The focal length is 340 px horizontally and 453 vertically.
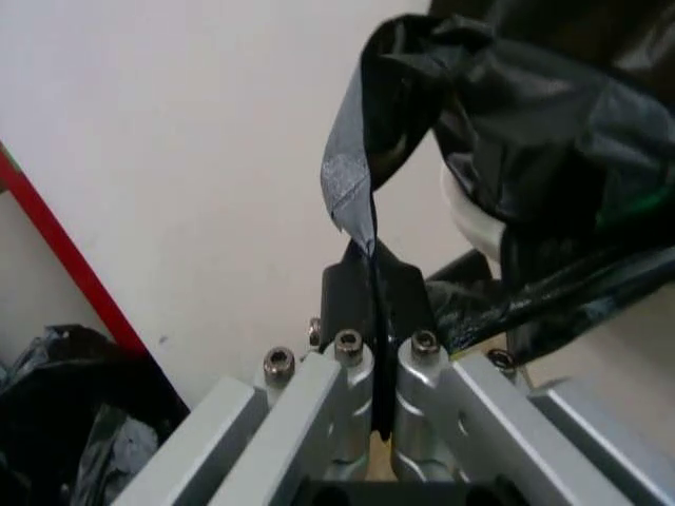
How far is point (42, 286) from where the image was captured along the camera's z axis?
69.7 centimetres

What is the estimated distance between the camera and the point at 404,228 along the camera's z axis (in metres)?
0.52

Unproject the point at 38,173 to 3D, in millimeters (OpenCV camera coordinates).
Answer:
(-416, -85, 472)

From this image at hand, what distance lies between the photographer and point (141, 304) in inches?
21.26

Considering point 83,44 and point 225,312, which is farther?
point 225,312

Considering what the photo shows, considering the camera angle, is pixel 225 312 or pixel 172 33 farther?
pixel 225 312

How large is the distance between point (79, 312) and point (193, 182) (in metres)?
0.45

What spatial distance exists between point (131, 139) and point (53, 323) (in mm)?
465

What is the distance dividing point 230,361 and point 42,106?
1.226 feet

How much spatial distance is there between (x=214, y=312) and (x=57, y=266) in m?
0.40

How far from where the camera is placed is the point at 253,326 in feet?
1.83

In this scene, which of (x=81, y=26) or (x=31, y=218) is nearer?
(x=81, y=26)

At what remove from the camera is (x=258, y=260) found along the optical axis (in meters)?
0.52

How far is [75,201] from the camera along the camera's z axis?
0.49 metres

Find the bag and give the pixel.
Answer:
[362,196]

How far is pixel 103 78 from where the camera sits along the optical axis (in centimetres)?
43.9

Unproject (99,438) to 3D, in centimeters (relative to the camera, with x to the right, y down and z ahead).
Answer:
(-35.3, 20.5, 50.5)

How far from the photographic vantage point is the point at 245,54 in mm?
437
